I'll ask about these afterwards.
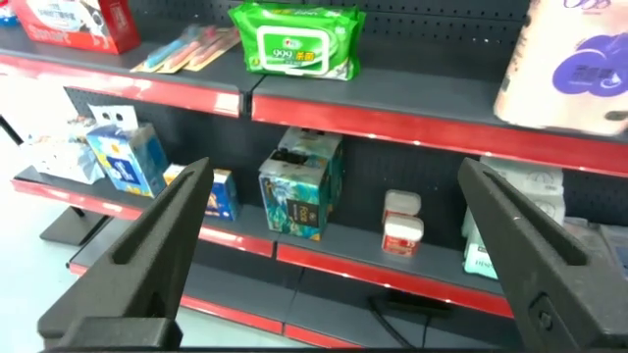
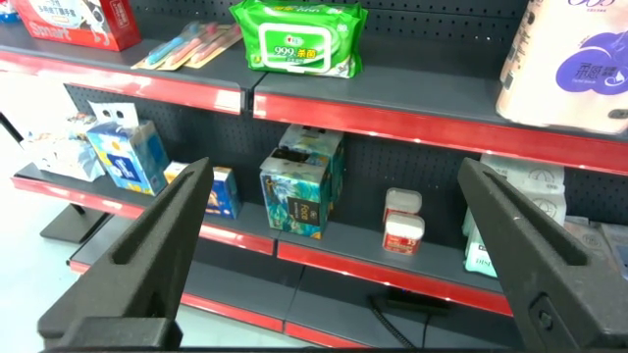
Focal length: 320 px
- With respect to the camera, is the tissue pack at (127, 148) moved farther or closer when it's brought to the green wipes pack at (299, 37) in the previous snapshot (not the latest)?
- Closer
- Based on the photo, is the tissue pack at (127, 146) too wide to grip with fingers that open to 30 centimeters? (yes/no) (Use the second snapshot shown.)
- No
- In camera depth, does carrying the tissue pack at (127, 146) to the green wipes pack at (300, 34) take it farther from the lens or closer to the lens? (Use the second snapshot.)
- Closer
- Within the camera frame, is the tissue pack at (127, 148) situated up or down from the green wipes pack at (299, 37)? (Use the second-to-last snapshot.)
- Down
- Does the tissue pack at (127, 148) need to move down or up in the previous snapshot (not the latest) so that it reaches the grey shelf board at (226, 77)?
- Up
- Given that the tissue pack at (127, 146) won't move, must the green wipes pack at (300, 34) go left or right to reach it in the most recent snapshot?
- Left
